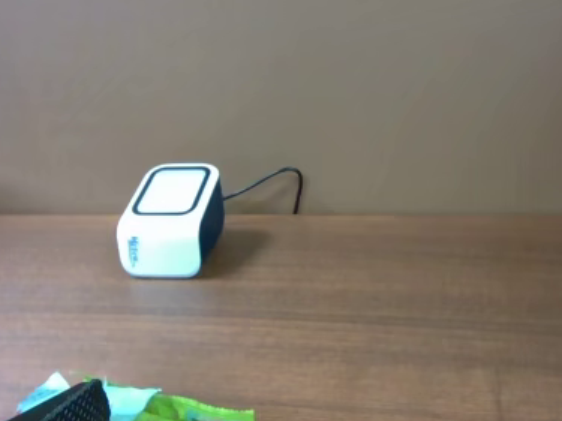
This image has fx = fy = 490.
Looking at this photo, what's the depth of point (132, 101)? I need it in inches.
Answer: 25.2
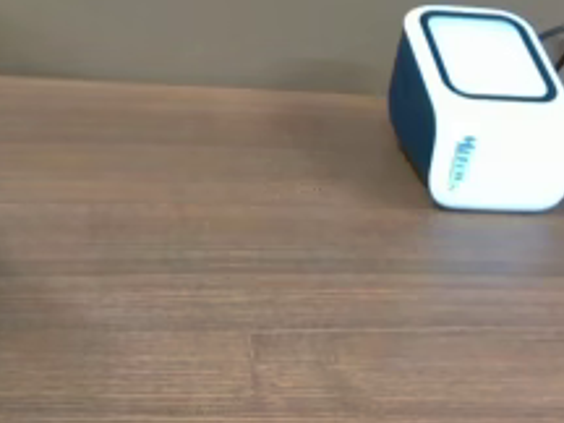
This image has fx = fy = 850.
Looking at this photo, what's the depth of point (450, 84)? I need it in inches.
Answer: 20.3
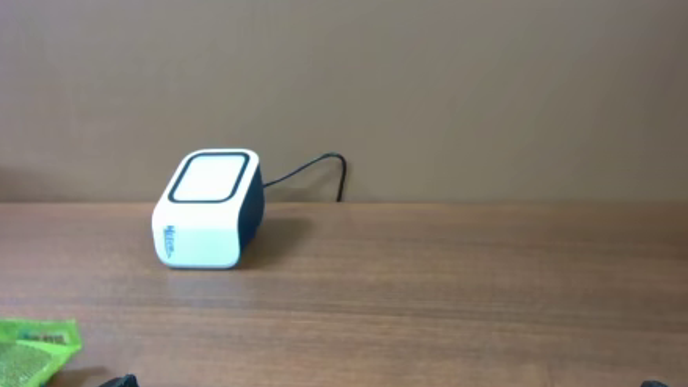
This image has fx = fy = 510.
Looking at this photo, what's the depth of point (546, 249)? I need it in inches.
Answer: 19.4
